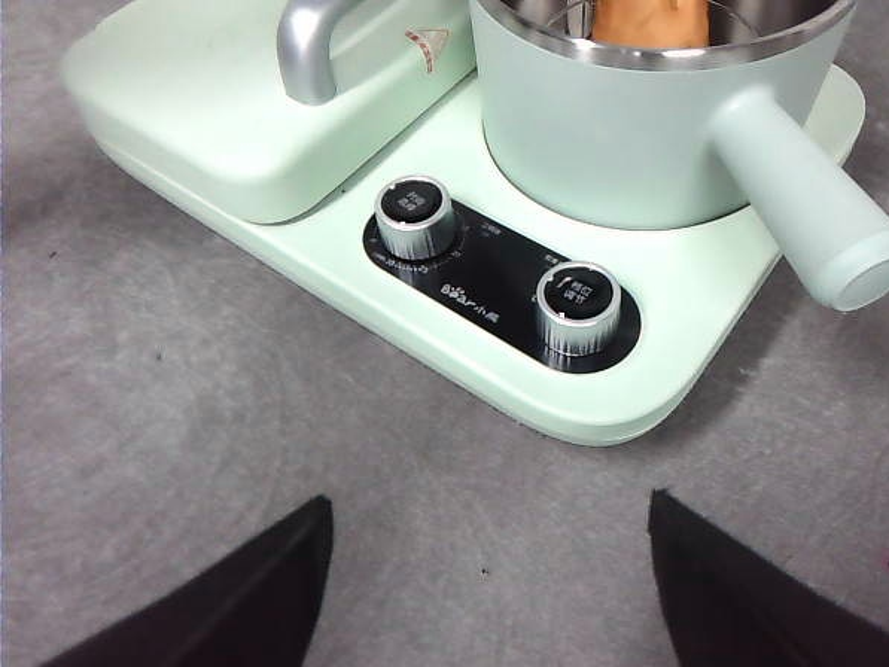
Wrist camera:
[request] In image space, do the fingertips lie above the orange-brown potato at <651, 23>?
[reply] no
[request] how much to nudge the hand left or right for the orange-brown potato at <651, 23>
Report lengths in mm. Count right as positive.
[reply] +76
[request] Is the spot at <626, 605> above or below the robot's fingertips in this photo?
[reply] below
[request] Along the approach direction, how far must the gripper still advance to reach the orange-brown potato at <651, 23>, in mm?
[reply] 249
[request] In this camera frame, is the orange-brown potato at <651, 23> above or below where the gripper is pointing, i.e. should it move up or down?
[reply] up
